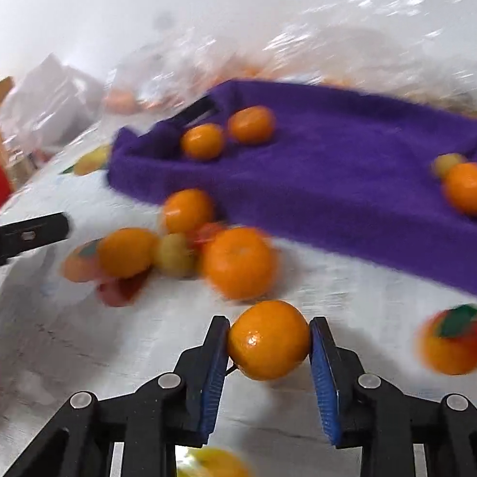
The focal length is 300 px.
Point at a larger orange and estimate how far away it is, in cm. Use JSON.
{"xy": [269, 335], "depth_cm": 10.4}
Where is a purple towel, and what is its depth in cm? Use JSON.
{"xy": [341, 179], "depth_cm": 22.4}
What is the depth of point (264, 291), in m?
0.152
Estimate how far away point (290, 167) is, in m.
0.237
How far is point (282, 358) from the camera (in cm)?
10.2
